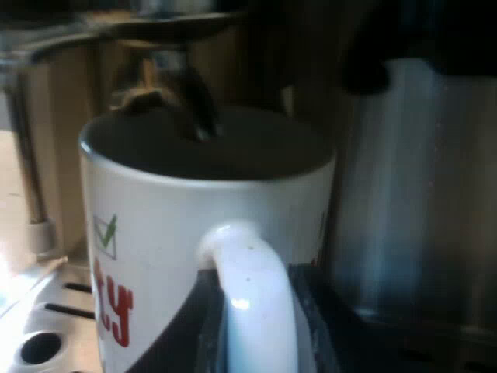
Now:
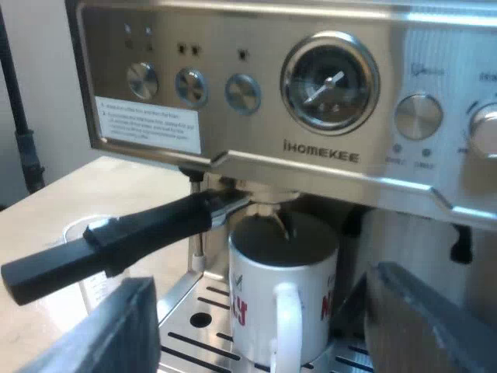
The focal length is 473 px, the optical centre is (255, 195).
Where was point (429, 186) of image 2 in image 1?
out of view
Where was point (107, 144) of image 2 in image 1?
out of view
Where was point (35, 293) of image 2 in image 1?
out of view
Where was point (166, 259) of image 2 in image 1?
[21, 251]
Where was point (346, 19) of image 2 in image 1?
out of view
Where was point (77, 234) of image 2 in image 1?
out of view
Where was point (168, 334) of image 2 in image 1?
out of view
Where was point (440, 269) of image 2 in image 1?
out of view
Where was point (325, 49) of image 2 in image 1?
out of view
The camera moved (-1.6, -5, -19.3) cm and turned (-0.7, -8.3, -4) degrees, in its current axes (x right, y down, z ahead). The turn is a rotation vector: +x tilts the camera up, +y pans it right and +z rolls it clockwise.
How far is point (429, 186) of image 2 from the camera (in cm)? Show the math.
Same point in image 1: out of view, so can't triangulate
Depth by eye ≈ 22.1 cm
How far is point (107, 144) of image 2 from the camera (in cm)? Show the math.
Same point in image 1: out of view, so can't triangulate
Depth by eye ≈ 29.5 cm
